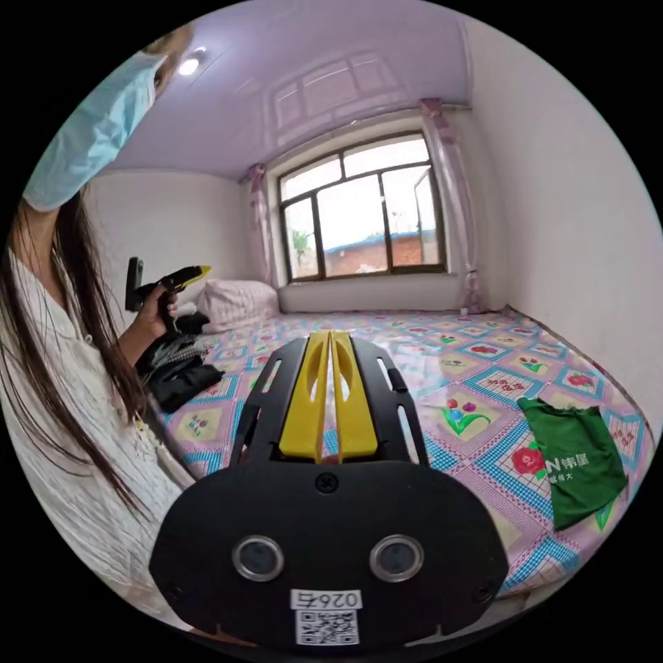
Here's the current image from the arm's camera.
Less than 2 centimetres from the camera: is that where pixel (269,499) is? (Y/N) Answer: N
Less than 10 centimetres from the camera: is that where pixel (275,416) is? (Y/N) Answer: Y
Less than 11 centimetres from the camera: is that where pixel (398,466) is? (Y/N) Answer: Y
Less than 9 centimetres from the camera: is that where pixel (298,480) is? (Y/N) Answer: Y
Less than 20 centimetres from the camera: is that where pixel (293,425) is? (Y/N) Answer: Y
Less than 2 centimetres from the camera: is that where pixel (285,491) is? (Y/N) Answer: N
